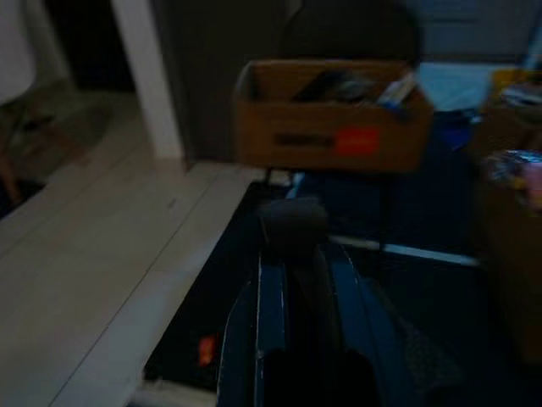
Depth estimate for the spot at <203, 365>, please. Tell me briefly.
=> In camera coordinates, the spot at <203, 365> has a depth of 85.1 centimetres.
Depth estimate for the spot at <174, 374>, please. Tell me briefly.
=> In camera coordinates, the spot at <174, 374> has a depth of 83.9 centimetres.
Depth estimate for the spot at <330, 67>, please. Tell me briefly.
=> In camera coordinates, the spot at <330, 67> has a depth of 94.0 centimetres.
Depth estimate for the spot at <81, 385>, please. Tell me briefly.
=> In camera coordinates, the spot at <81, 385> has a depth of 86.3 centimetres.
